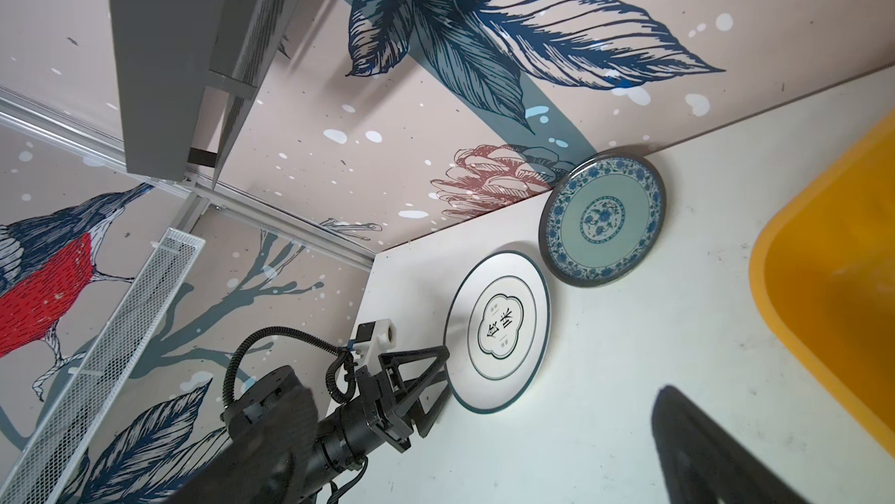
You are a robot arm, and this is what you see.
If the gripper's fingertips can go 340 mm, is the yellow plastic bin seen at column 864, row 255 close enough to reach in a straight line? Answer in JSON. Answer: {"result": true}
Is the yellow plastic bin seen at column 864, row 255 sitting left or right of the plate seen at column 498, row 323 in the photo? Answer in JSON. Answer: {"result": "right"}
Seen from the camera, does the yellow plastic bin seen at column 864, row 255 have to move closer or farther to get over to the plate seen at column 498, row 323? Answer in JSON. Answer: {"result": "farther"}
